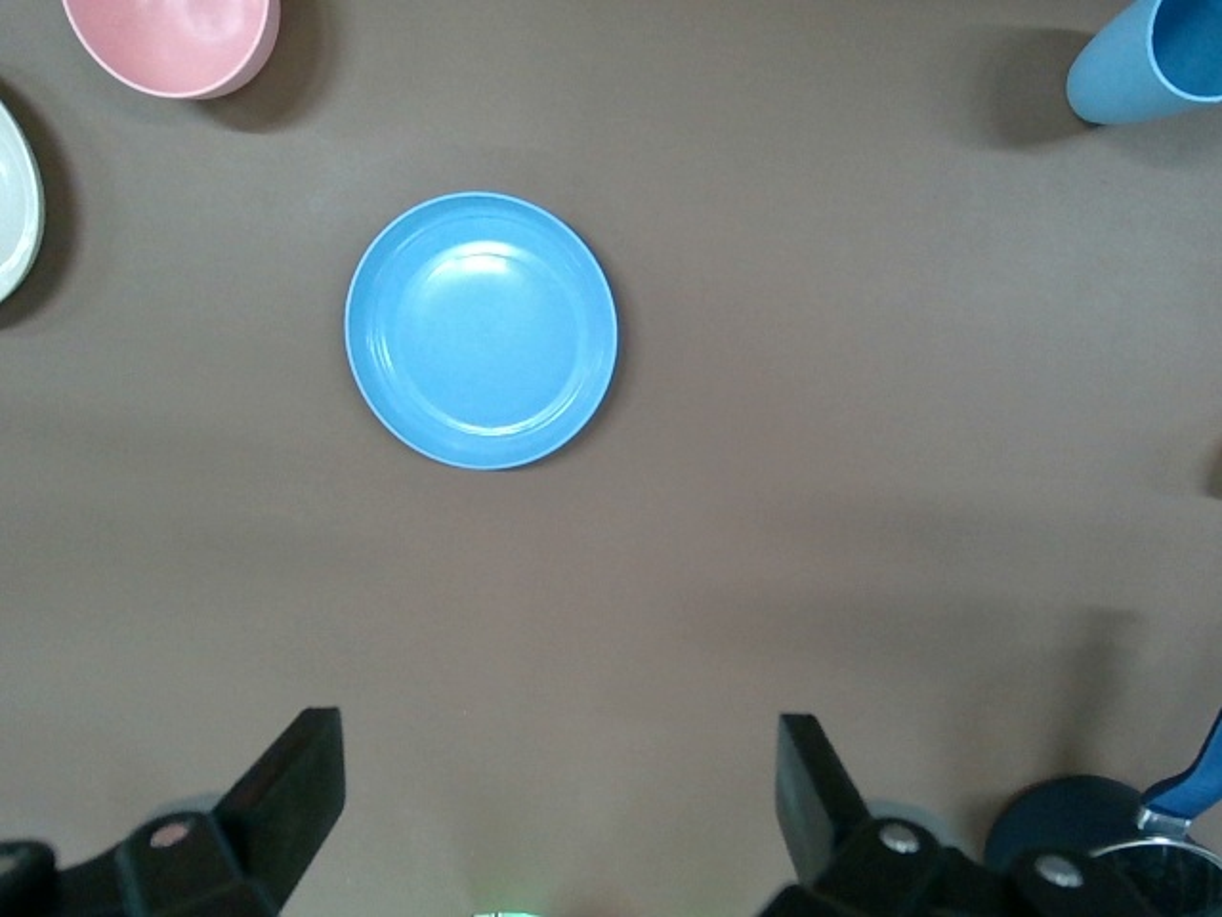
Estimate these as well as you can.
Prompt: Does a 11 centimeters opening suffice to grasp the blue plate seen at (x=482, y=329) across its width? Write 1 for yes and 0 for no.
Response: 0

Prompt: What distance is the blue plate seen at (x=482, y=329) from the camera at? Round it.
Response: Roughly 55 centimeters.

